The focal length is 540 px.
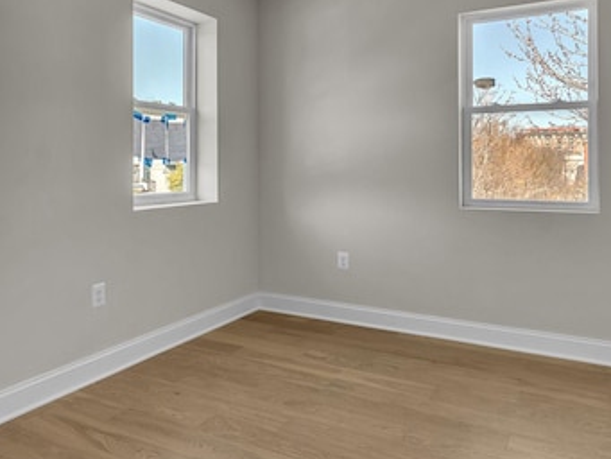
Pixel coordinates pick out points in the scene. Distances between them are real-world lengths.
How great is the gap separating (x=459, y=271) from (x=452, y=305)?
0.23m

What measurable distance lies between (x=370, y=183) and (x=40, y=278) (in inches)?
87.6

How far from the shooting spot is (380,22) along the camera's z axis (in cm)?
365

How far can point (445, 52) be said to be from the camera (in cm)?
349

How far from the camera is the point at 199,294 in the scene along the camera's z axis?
3.68 meters

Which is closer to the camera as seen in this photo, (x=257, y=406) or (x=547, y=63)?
(x=257, y=406)

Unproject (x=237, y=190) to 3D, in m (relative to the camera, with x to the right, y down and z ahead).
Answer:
(-0.52, -0.30, 4.01)

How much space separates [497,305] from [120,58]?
8.94 ft

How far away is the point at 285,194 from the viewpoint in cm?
417

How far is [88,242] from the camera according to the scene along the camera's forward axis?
278 cm

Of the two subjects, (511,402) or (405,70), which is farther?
(405,70)

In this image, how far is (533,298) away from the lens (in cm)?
344

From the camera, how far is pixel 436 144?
3.58 m

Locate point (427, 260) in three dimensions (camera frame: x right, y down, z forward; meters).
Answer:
(0.80, 0.19, 3.70)

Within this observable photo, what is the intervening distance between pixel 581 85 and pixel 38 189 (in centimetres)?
308

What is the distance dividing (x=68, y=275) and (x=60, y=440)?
2.57ft

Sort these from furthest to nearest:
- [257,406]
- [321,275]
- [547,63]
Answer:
1. [321,275]
2. [547,63]
3. [257,406]

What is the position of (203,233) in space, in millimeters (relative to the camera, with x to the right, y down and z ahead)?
(-706, 20, 3676)

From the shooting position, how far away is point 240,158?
4.02 metres

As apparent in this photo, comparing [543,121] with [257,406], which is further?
[543,121]

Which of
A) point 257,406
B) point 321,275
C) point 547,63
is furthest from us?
point 321,275

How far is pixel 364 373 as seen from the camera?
3070mm

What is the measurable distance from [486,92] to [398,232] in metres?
1.08
